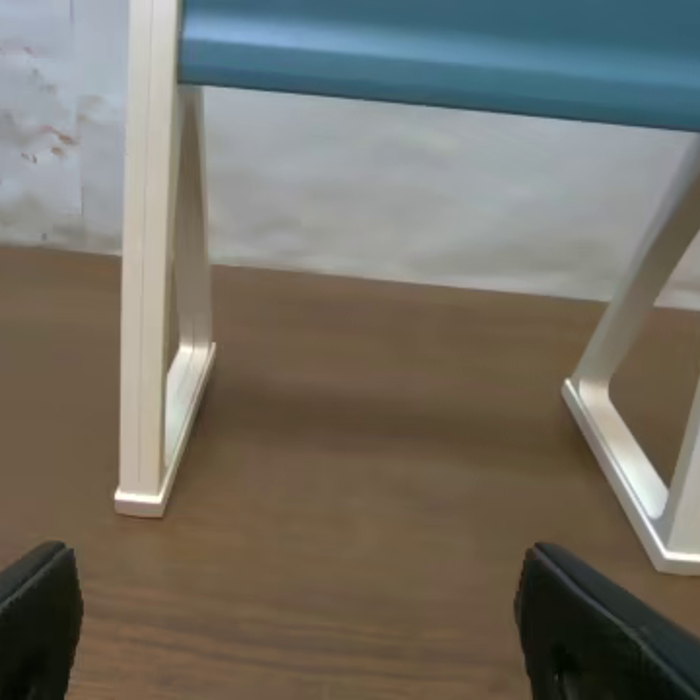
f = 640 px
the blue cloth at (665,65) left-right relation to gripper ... right
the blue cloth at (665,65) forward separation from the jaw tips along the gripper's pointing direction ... 0.23 metres
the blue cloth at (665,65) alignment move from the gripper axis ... 0.15 metres right, 0.06 metres up
